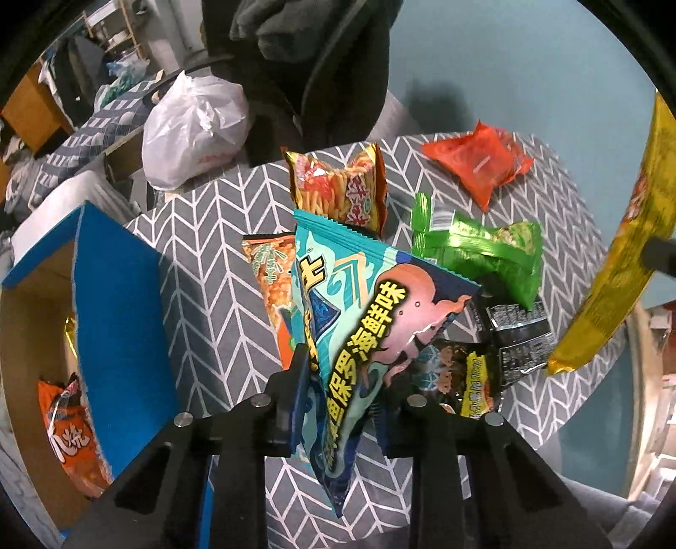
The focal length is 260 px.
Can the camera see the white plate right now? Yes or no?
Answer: No.
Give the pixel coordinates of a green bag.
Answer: (x=482, y=249)
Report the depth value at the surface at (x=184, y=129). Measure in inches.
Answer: 14.4 in.
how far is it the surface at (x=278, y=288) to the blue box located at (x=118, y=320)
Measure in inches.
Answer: 4.9 in.
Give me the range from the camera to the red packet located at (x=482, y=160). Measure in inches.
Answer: 9.1 in.
